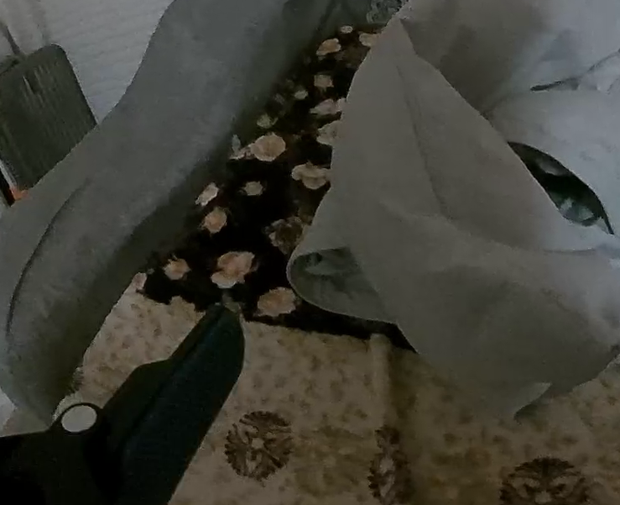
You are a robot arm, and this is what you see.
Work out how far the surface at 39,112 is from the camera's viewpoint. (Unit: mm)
Looks like 1949 millimeters.
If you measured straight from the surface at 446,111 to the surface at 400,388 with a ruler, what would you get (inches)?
Roughly 7.4 inches.
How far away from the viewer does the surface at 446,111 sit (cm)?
25.3 centimeters.
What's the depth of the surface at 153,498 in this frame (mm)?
The surface at 153,498 sits about 81 millimeters away.
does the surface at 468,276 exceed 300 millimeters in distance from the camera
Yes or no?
no
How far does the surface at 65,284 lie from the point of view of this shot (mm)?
I'd estimate 461 millimeters.
